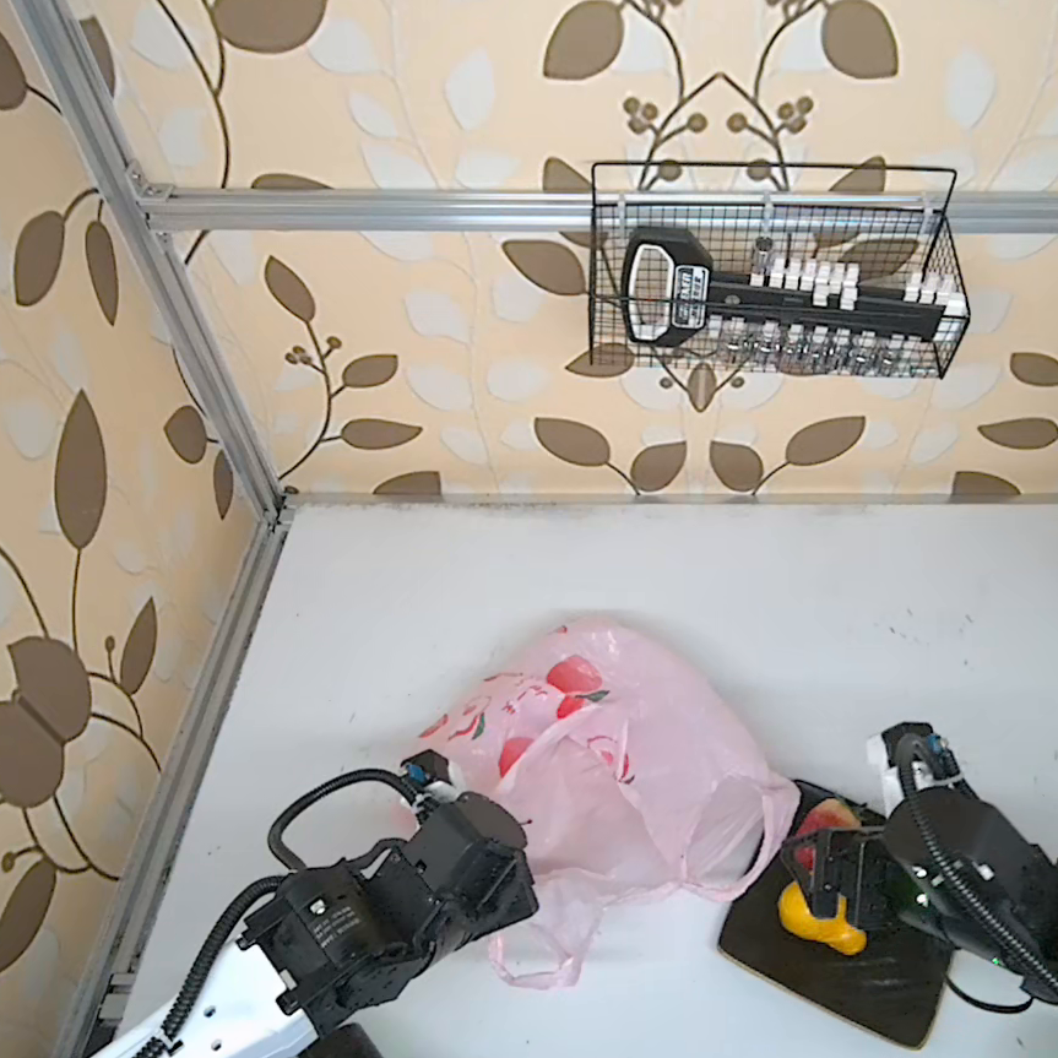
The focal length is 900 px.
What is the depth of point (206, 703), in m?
1.093
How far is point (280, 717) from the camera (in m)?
1.021
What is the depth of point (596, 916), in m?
0.732
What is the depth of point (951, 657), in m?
1.068
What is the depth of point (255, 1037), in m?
0.479
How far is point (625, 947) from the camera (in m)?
0.904
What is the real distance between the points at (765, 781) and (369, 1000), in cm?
40.5
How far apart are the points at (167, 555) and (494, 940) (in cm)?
63.7
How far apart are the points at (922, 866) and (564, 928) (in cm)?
31.8
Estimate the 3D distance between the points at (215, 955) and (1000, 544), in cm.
104.3
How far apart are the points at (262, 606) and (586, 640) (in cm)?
45.8
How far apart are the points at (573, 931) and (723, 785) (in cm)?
19.9
